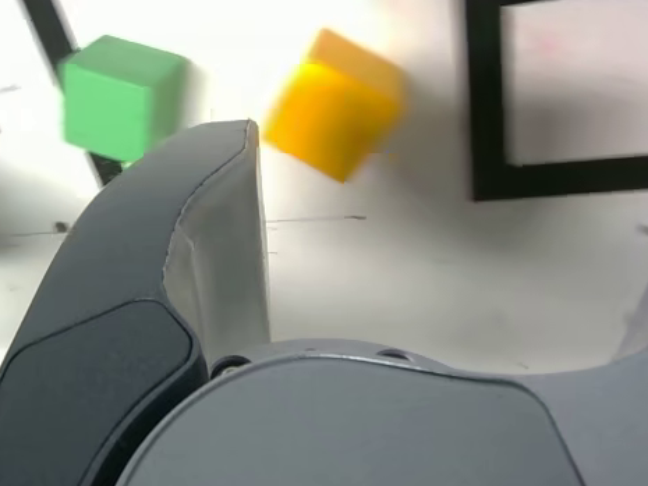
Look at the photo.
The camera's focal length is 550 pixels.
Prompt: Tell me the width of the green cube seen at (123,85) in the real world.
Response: 5.3 cm

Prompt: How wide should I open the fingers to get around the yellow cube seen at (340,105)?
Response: 4.1 cm

